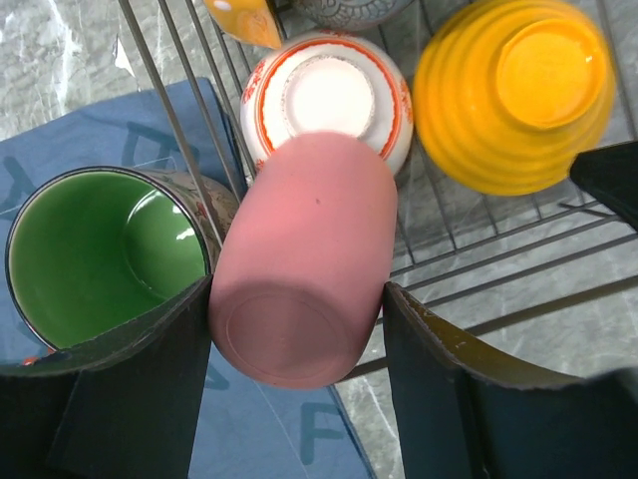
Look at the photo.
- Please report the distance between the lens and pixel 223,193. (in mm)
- It's about 252 millimetres away.
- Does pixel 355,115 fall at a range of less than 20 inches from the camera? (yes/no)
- yes
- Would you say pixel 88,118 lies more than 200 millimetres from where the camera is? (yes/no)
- yes
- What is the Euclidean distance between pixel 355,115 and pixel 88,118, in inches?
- Somewhere around 8.1 inches.
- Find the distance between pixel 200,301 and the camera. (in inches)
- 4.8 inches, roughly.
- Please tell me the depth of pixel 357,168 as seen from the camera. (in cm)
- It's about 17.0 centimetres away.
